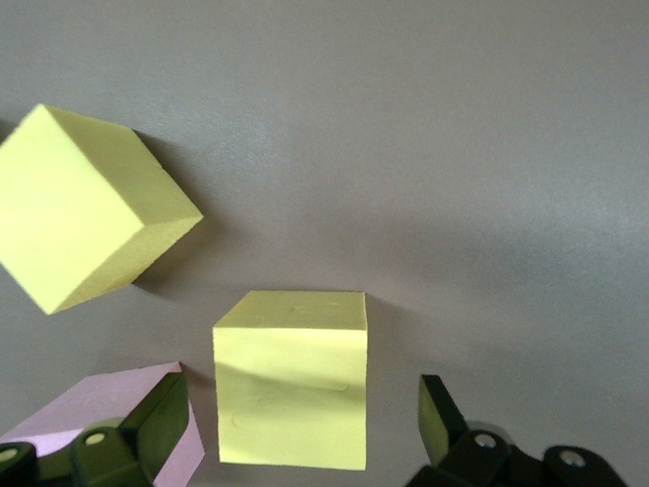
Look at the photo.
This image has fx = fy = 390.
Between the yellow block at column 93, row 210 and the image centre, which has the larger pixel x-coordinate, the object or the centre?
the centre
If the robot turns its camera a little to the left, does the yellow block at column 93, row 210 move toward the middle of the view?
yes
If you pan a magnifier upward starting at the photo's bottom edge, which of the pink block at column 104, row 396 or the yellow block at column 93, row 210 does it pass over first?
the pink block
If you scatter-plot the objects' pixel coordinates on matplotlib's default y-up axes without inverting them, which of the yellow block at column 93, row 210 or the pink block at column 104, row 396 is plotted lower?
the yellow block
